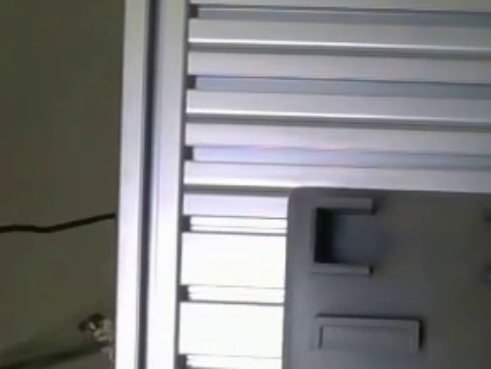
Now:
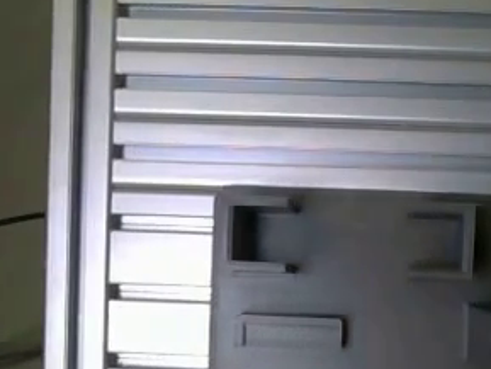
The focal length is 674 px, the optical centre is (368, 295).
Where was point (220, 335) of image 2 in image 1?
[294, 338]
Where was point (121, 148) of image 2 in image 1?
[191, 150]
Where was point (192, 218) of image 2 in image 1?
[265, 220]
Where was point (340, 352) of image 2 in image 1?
[416, 355]
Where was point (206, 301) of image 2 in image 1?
[279, 304]
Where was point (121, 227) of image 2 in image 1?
[192, 228]
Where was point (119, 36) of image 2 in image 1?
[192, 37]
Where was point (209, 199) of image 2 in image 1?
[283, 201]
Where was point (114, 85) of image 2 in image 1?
[186, 86]
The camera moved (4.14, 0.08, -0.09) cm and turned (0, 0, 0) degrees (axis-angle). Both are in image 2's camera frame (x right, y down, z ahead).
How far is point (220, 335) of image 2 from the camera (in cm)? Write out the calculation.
Same point in image 1: (294, 338)
Lens distortion: small
With the camera's turn undone = (294, 338) rotated by (0, 0, 0) degrees = (294, 338)
Disparity in x = 294 - 220 = 74 px
Pixels from centre = 294 - 368 = -74 px
Depth = (focal length * move right - pixels from centre * move ahead) / disparity = (674 * 4.14 - (-74) * (-0.09)) / 74 = (2790.36 - 6.66) / 74 = 2783.7 / 74 = 37.6 cm
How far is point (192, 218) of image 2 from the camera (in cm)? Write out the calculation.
Same point in image 1: (265, 220)
Lens distortion: small
With the camera's turn undone = (265, 220) rotated by (0, 0, 0) degrees = (265, 220)
Disparity in x = 265 - 192 = 73 px
Pixels from centre = 265 - 368 = -103 px
Depth = (focal length * move right - pixels from centre * move ahead) / disparity = (674 * 4.14 - (-103) * (-0.09)) / 73 = (2790.36 - 9.27) / 73 = 2781.09 / 73 = 38.1 cm
